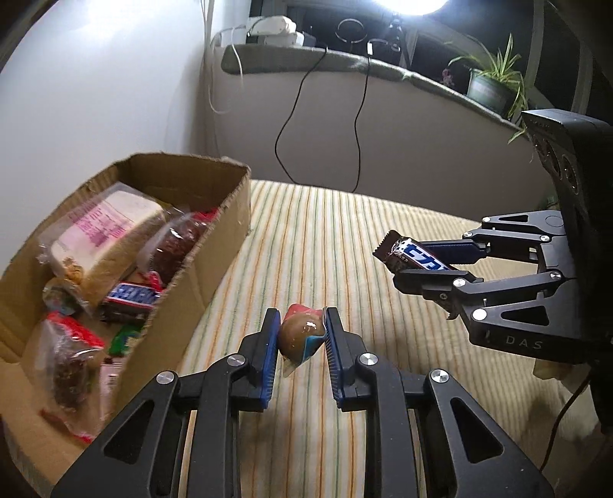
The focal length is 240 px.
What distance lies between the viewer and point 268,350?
0.085 metres

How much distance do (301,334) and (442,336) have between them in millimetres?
141

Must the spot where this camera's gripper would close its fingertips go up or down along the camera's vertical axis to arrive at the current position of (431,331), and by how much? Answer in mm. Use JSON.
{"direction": "down", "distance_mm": 29}

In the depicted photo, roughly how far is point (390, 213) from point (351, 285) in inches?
5.00

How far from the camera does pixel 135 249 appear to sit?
0.509 feet

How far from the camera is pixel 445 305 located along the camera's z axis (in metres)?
0.122

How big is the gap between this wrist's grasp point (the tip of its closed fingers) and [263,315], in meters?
0.044

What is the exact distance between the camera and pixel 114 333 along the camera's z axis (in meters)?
0.124

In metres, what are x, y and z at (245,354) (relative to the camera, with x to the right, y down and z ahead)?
(-0.021, 0.038, 0.082)

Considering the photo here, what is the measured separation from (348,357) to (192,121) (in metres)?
0.568

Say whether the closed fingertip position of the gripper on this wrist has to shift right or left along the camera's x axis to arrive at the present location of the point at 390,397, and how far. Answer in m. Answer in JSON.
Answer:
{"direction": "right", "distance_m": 0.027}

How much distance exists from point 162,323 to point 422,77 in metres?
0.648

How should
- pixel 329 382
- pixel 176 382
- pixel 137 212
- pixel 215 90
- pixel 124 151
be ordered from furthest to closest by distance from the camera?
1. pixel 215 90
2. pixel 124 151
3. pixel 137 212
4. pixel 329 382
5. pixel 176 382

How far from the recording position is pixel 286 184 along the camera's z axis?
287mm

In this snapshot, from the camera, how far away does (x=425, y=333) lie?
0.166 meters

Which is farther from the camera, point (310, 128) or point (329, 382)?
point (310, 128)

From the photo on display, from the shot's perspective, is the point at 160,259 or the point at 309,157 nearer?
the point at 160,259

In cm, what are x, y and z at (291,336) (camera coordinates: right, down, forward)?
(-0.5, 3.6, 9.8)

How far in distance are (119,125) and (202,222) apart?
0.266 m

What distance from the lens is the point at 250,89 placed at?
17.00 inches

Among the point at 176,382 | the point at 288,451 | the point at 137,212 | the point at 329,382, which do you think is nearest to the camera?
the point at 176,382

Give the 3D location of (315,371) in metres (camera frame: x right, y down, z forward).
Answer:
(0.009, 0.075, 0.139)

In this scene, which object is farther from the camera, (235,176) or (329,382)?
(235,176)

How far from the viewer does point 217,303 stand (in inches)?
6.47

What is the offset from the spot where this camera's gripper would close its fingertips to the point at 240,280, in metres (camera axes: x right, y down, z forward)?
(-0.049, -0.014, 0.050)

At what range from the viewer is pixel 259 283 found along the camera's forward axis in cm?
18.2

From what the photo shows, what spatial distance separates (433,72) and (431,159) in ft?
2.770
